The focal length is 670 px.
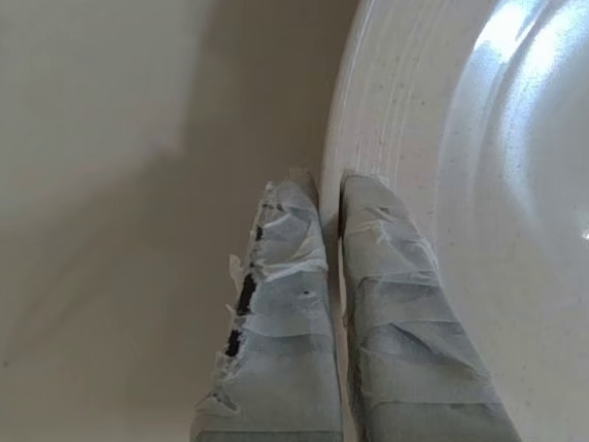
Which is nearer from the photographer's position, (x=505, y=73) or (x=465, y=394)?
(x=465, y=394)

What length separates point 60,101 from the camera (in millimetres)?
142

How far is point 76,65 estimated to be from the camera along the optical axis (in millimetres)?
140

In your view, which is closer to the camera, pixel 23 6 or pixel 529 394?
pixel 23 6

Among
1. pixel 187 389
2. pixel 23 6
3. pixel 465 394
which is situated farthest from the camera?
pixel 187 389

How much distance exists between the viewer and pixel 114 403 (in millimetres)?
163

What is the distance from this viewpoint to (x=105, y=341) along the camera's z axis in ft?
0.520

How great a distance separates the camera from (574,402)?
0.564 ft

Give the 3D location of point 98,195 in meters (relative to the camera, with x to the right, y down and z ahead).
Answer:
(-0.044, -0.006, 0.148)

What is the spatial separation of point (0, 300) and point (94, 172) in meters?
0.039

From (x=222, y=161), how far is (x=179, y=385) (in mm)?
57

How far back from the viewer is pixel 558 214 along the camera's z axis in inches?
6.45

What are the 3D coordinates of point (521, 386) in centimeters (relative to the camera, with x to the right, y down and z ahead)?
(5.7, 4.2, 16.8)

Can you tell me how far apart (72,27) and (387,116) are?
69mm

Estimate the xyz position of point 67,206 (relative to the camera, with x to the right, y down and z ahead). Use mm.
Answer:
(-51, -3, 148)

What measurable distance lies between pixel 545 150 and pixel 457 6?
0.042 m

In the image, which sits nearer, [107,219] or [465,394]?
[465,394]

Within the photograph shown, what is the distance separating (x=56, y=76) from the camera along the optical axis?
14.0 cm

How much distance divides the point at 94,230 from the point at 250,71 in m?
0.050

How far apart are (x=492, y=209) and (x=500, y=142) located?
16 mm

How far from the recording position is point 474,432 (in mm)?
84

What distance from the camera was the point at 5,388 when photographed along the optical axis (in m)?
0.160

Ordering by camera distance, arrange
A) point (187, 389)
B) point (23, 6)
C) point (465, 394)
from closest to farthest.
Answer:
1. point (465, 394)
2. point (23, 6)
3. point (187, 389)
